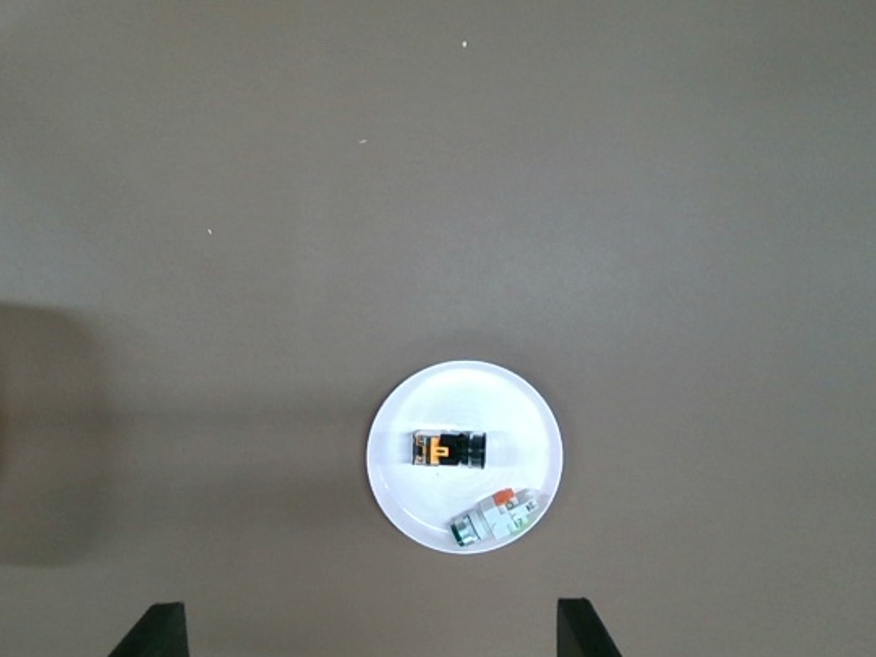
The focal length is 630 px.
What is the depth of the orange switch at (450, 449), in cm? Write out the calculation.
True size ≈ 6.5 cm
Opposite edges: (413, 449), (485, 449)
Size in the image = 485 - 413 = 72 px
Distance = focal length × true size / size in the image = 630 × 6.5 / 72 = 56.9 cm
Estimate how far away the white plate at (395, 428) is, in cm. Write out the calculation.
True size ≈ 18.5 cm
Opposite edges: (366, 457), (563, 457)
Size in the image = 563 - 366 = 197 px
Distance = focal length × true size / size in the image = 630 × 18.5 / 197 = 59.2 cm
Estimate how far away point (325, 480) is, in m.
0.613
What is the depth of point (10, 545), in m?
0.623
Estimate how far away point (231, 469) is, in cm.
61.3
